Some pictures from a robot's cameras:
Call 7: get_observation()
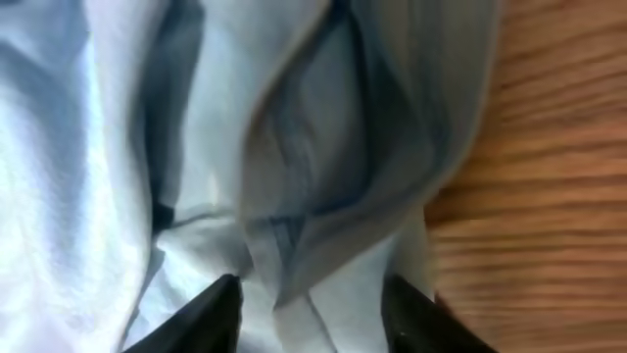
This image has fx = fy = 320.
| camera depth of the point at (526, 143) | 8.8 cm. |
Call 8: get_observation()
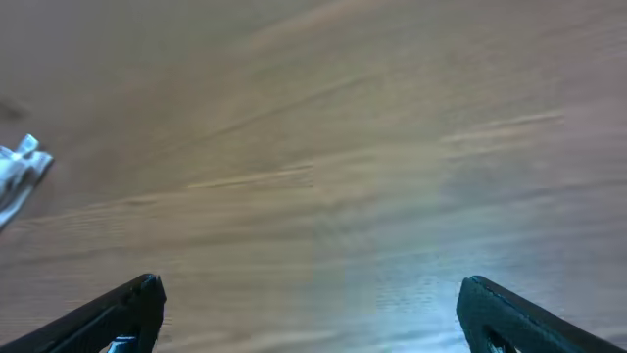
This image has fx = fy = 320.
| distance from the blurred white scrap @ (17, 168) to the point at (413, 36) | 64.9 cm. |
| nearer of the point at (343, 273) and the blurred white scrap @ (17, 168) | The point at (343, 273). |
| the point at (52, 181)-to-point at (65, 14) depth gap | 9.3 cm. |
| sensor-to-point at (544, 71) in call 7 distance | 8.0 cm. |
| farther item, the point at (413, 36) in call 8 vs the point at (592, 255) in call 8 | The point at (413, 36) in call 8. |
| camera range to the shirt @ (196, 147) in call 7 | 12.0 cm. |
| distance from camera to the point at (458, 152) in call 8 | 27.1 cm. |
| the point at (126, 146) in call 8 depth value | 51.3 cm. |
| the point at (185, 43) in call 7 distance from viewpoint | 10.4 cm. |
